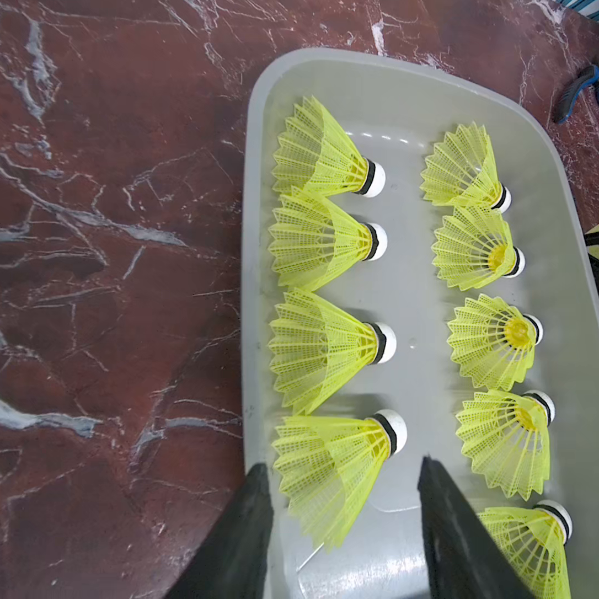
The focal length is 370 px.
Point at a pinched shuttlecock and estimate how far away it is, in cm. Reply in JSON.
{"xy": [333, 453], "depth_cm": 18.1}
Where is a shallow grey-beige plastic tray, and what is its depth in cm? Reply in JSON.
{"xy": [392, 101], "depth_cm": 28.1}
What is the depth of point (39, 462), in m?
0.182
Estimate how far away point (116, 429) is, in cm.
19.7
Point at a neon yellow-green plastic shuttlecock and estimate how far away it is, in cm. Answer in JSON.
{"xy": [502, 432], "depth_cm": 27.1}
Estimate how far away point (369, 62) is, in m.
0.250
